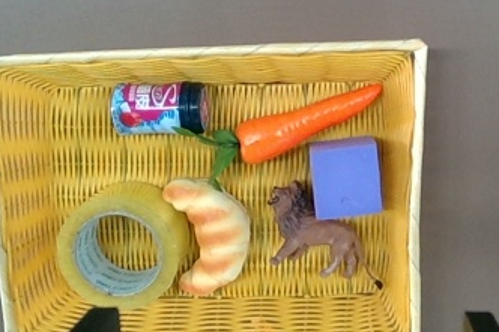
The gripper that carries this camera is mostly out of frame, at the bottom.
how far ahead of the gripper tips is the tape seen at (71,254) along its axis
Report lengths in inches. Digits only.
14.2
Where's the tape seen at (71,254) relative to the claw, left or right?
left
